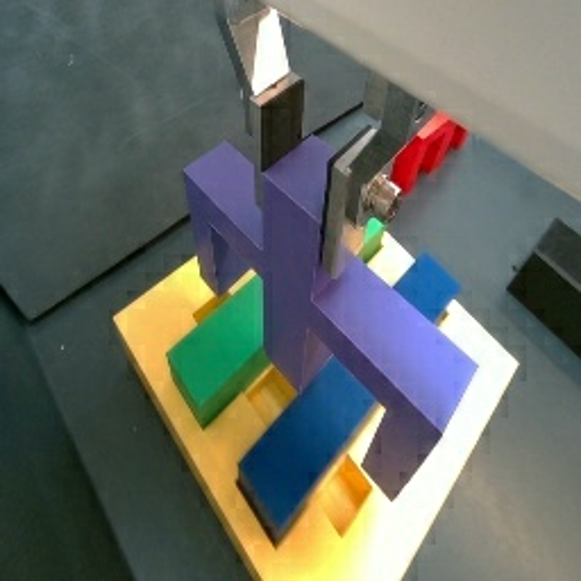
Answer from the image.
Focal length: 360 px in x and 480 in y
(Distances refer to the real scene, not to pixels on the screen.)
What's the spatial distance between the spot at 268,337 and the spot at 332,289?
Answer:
about 0.056 meters
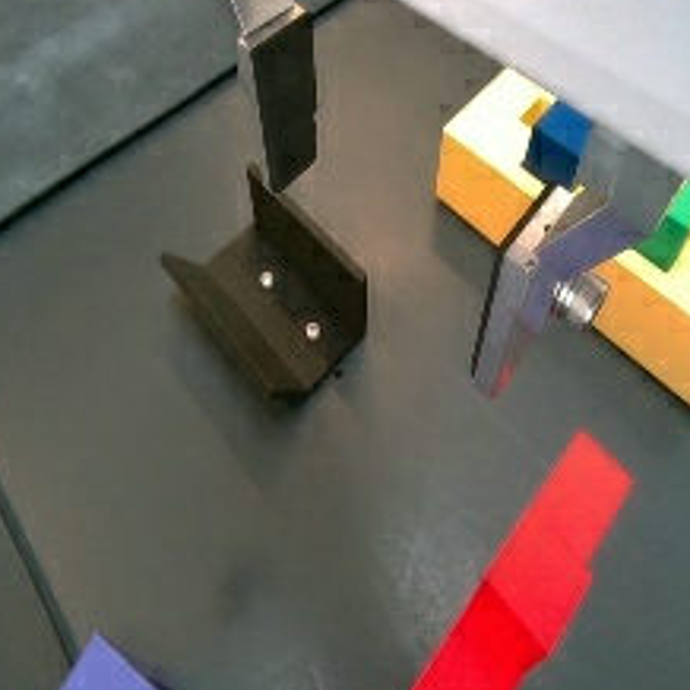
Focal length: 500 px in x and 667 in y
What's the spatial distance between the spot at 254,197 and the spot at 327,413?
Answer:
about 0.142 meters
